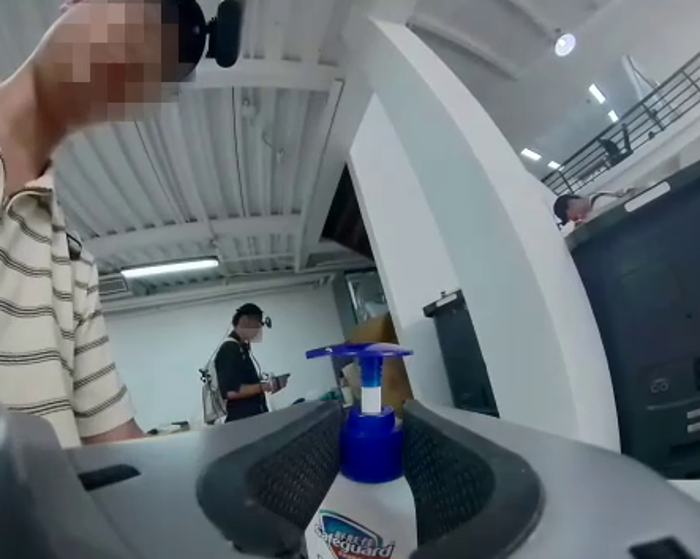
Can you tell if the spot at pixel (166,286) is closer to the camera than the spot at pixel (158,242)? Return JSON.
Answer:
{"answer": false}
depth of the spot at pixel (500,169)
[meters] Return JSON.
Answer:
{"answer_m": 0.50}
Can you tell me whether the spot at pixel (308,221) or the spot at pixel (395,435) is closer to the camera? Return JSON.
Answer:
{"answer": "spot at pixel (395,435)"}
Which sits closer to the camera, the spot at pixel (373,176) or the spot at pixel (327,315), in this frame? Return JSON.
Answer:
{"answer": "spot at pixel (373,176)"}
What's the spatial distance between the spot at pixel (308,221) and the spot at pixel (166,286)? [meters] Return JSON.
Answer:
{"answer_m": 2.66}
